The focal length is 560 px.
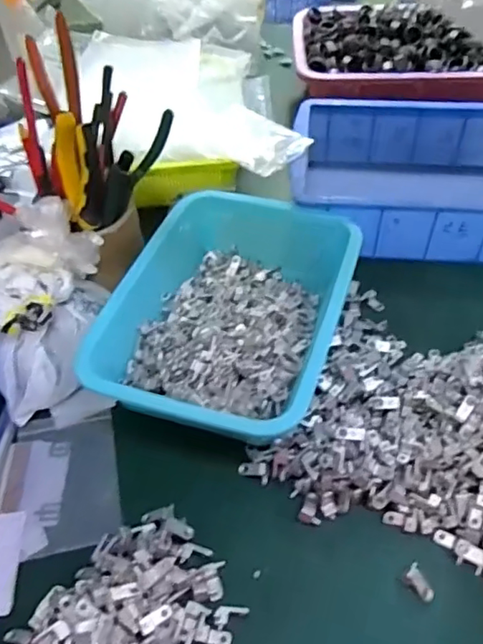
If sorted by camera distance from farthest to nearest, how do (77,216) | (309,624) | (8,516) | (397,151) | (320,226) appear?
(397,151) → (320,226) → (77,216) → (8,516) → (309,624)

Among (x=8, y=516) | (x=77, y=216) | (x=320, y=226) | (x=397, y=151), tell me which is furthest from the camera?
(x=397, y=151)

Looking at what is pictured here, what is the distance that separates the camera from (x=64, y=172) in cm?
50.5

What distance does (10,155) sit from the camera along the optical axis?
65.3 centimetres

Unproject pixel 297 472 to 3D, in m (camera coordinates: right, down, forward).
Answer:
(0.045, 0.121, 0.450)

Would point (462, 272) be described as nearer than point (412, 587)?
No

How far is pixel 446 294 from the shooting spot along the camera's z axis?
23.79 inches

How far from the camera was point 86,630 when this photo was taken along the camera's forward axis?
34.9 cm

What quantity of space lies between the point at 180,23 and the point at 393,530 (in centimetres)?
71.5

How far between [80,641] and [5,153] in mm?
521

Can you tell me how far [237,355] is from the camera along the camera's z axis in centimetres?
46.5

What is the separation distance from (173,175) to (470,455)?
418 mm

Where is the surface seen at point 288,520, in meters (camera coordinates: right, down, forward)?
(0.038, 0.160, 0.449)

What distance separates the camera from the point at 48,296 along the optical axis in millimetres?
475

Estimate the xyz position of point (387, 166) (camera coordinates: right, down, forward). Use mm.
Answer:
(196, -209, 756)

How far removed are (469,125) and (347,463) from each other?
1.578 ft

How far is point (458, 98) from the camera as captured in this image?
0.725 meters

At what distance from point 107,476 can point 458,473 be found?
286mm

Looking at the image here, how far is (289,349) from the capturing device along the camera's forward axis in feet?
1.642

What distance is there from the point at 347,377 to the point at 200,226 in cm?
23.2

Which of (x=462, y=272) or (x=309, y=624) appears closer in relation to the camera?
(x=309, y=624)

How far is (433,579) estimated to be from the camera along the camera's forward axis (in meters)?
0.397

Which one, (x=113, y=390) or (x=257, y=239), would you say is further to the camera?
(x=257, y=239)
